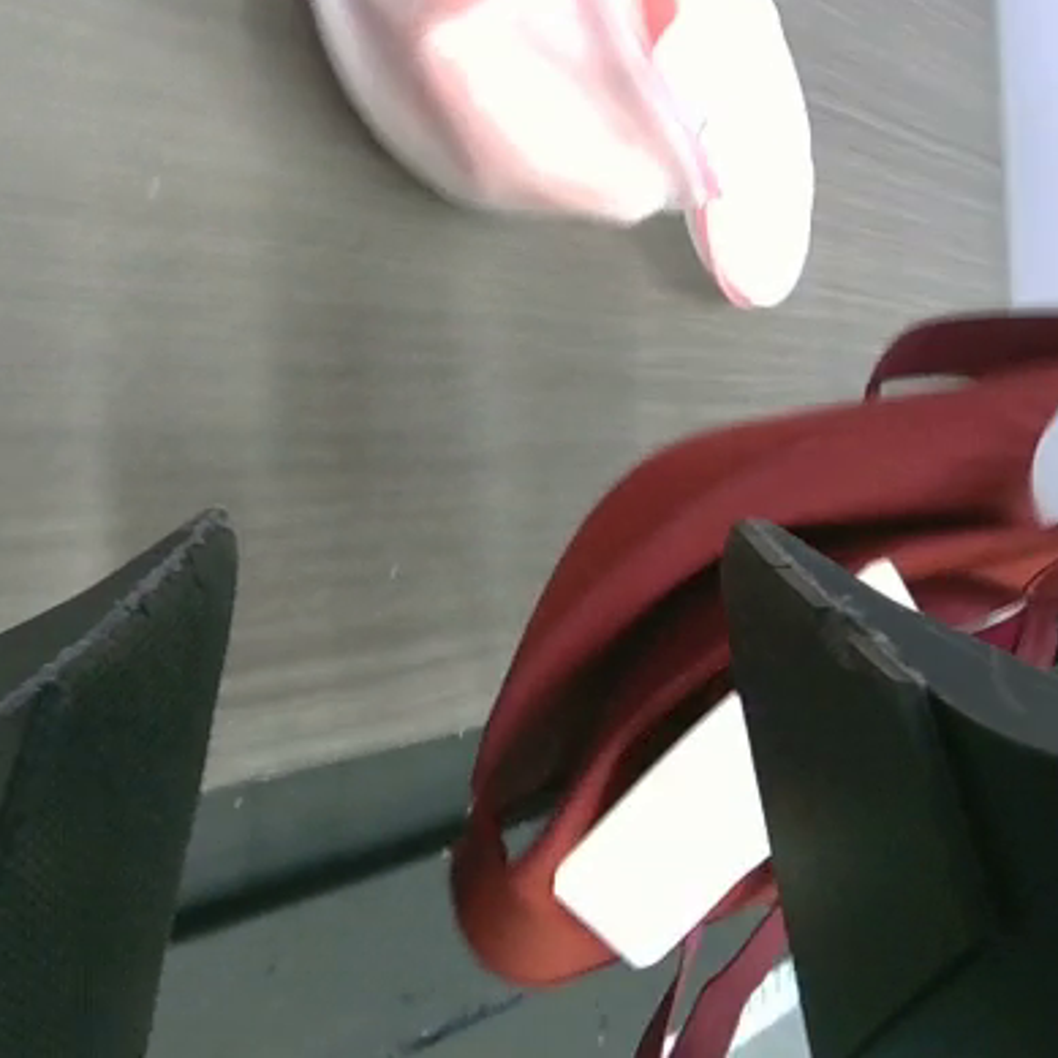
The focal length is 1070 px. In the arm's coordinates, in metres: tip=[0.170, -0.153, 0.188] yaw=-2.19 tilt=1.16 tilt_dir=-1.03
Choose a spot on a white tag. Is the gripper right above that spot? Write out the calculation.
White tag: at (684, 833)
Spot straight below the gripper: (41, 539)
Offset right in the image ≈ 0.068 m
Offset up in the image ≈ -0.056 m
Image right, in the arm's axes = (cos(yaw), sin(yaw)) = (cos(-2.19), sin(-2.19)) = (-0.580, -0.814)
Image up, in the arm's axes = (-sin(yaw), cos(yaw)) = (0.814, -0.580)
Move = offset right · image right + offset up · image up = 0.068 · (-0.580, -0.814) + (-0.056) · (0.814, -0.580) = (-0.085, -0.023) m
Target = tip + move = (0.170, -0.153) + (-0.085, -0.023) = (0.085, -0.176) m
Length of the move = √((-0.085)² + (-0.023)²) = 0.088 m
Lined up (within 0.02 m)? 0.088 ≥ 0.02, so no
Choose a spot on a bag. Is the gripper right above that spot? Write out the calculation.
Bag: at (550, 36)
Spot straight below the gripper: (41, 539)
Offset right in the image ≈ 0.096 m
Offset up in the image ≈ 0.136 m
Image right, in the arm's axes = (cos(yaw), sin(yaw)) = (cos(-2.19), sin(-2.19)) = (-0.580, -0.814)
Image up, in the arm's axes = (-sin(yaw), cos(yaw)) = (0.814, -0.580)
Move = offset right · image right + offset up · image up = 0.096 · (-0.580, -0.814) + 0.136 · (0.814, -0.580) = (0.055, -0.157) m
Target = tip + move = (0.170, -0.153) + (0.055, -0.157) = (0.225, -0.310) m
Length of the move = √(0.055² + (-0.157)²) = 0.166 m
Lined up (within 0.02 m)? 0.166 ≥ 0.02, so no
